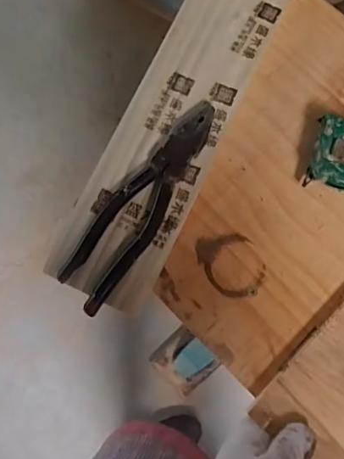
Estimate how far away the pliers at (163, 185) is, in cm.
40.0
